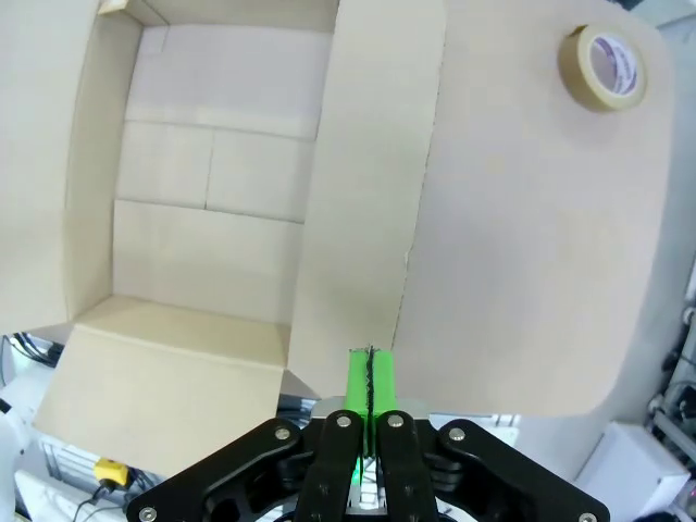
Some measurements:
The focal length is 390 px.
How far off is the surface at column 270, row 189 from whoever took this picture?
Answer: About 42.1 centimetres.
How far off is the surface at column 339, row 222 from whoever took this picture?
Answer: About 31.5 centimetres.
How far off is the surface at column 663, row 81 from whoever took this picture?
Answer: About 38.3 centimetres.
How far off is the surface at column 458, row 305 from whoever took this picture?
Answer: About 45.5 centimetres.
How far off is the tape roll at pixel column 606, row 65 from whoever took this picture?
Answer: About 38.1 centimetres.
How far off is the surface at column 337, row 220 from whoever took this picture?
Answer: About 31.5 centimetres.
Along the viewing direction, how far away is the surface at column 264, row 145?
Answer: About 40.9 centimetres.
